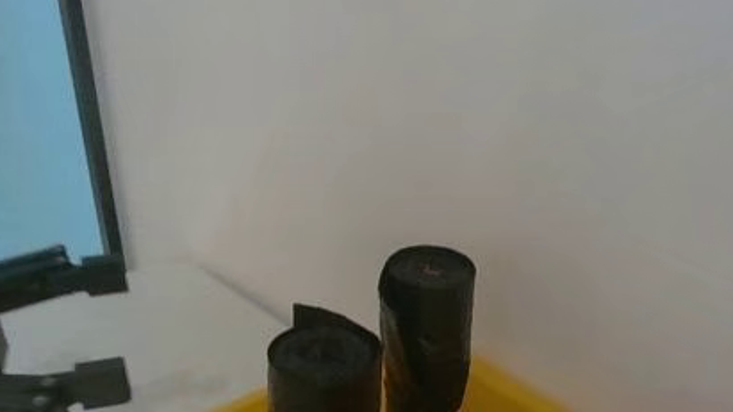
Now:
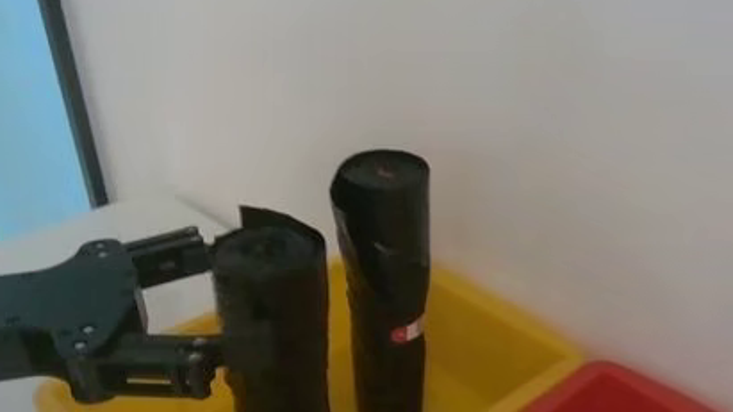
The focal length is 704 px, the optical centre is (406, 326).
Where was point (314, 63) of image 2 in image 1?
[351, 148]
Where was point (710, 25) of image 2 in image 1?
out of view
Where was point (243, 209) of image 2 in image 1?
[297, 307]
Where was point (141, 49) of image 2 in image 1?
[171, 121]
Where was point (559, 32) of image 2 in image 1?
[605, 141]
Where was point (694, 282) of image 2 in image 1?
out of view
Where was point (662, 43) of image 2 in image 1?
[710, 159]
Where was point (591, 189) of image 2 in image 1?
[631, 291]
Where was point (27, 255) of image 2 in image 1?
[47, 321]
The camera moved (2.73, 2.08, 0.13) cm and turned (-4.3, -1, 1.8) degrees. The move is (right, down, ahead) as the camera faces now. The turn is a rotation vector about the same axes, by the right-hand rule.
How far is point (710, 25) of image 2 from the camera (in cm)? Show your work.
Match in image 1: out of view, so can't triangulate
Depth by eye ≈ 28.5 cm
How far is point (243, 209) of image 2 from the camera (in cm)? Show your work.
Match in image 1: (297, 307)
Lens distortion: small
Corrected for the turn = (297, 307) rotated by (4.3, 1, -1.8) degrees = (308, 257)
Parallax in x = 308 - 243 = 65 px
Pixels from centre = 308 - 406 = -98 px
Depth = (focal length × move right - pixels from centre × move ahead) / parallax = (704 × 2.73 - (-98) × 0.13) / 65 = (1921.92 - (-12.74)) / 65 = 1934.66 / 65 = 29.8 cm
